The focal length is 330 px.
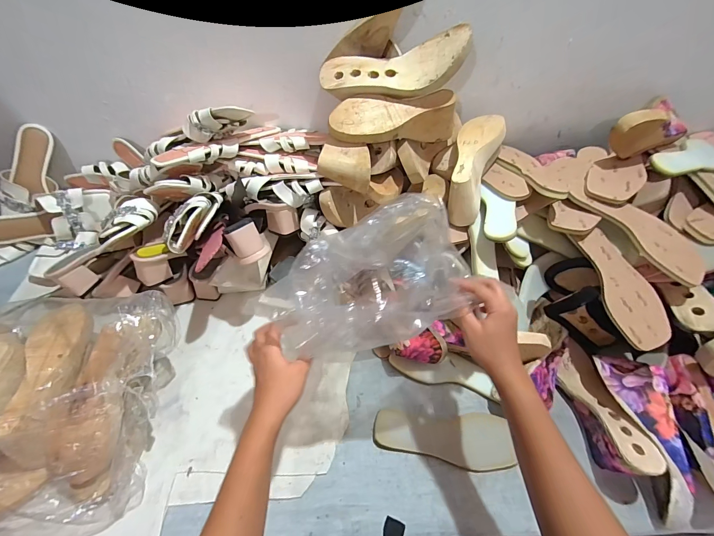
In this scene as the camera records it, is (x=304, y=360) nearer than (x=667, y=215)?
Yes

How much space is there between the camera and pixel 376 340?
1.849 feet

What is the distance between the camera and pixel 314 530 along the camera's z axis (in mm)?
459

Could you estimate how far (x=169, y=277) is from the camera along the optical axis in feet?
2.036

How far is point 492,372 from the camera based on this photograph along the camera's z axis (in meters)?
0.378

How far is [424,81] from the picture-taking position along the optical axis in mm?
516

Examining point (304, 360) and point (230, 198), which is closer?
point (304, 360)

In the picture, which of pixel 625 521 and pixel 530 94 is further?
pixel 530 94

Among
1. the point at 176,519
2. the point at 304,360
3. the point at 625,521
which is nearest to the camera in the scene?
the point at 304,360

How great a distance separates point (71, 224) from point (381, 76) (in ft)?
2.254

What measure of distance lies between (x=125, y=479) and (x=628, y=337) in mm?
769

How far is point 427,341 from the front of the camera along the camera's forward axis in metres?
0.582

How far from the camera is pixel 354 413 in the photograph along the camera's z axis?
562mm

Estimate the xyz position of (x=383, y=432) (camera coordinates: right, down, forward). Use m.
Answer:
(0.043, 0.270, 0.544)

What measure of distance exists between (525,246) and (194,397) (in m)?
0.640

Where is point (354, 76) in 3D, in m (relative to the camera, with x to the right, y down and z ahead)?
(-0.004, -0.310, 0.536)

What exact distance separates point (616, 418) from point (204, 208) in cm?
76.5

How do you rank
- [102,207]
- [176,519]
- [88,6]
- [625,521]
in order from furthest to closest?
[102,207]
[88,6]
[625,521]
[176,519]

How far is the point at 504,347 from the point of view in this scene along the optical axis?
1.235 feet

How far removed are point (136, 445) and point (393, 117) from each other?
64.2 cm

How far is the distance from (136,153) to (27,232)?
0.280 metres

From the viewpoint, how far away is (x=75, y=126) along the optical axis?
2.296ft

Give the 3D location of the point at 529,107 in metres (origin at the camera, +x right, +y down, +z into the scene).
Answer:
(0.365, -0.338, 0.699)
